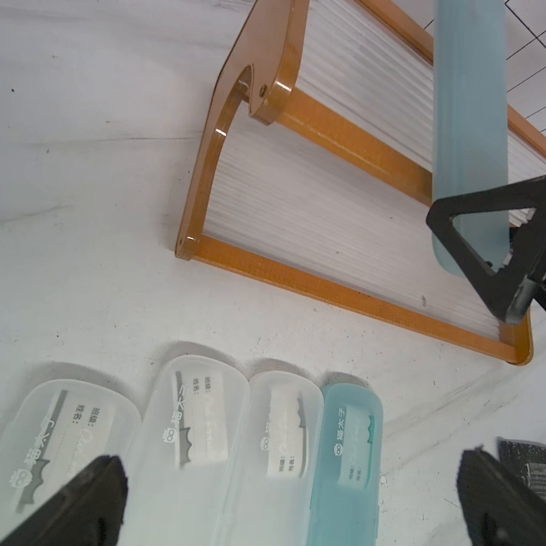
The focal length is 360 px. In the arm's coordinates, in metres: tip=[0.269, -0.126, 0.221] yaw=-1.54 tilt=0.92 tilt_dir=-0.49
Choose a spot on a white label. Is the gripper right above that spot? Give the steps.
White label: at (283, 441)
Spot straight below the gripper: (127, 411)
Error right in the image: about 0.133 m
Error up in the image: about -0.029 m
Image right, in the arm's axes = (cos(yaw), sin(yaw)) = (cos(-1.54), sin(-1.54)) = (0.031, -1.000)
Image up, in the arm's axes = (-sin(yaw), cos(yaw)) = (1.000, 0.031)
Move = error right * image right + error up * image up = 0.133 * (0.031, -1.000) + (-0.029) * (1.000, 0.031) = (-0.025, -0.134) m
New position = tip + move = (0.269, -0.126) + (-0.025, -0.134) = (0.244, -0.260) m
Length of the move = sqrt((-0.025)^2 + (-0.134)^2) = 0.136 m
Lined up (within 0.02 m)? 0.136 >= 0.02, so no
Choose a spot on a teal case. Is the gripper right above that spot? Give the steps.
Teal case: at (346, 477)
Spot straight below the gripper: (127, 411)
Error right in the image: about 0.198 m
Error up in the image: about -0.062 m
Image right, in the arm's axes = (cos(yaw), sin(yaw)) = (cos(-1.54), sin(-1.54)) = (0.031, -1.000)
Image up, in the arm's axes = (-sin(yaw), cos(yaw)) = (1.000, 0.031)
Move = error right * image right + error up * image up = 0.198 * (0.031, -1.000) + (-0.062) * (1.000, 0.031) = (-0.056, -0.200) m
New position = tip + move = (0.269, -0.126) + (-0.056, -0.200) = (0.213, -0.326) m
Length of the move = sqrt((-0.056)^2 + (-0.200)^2) = 0.208 m
Lined up (within 0.02 m)? 0.208 >= 0.02, so no
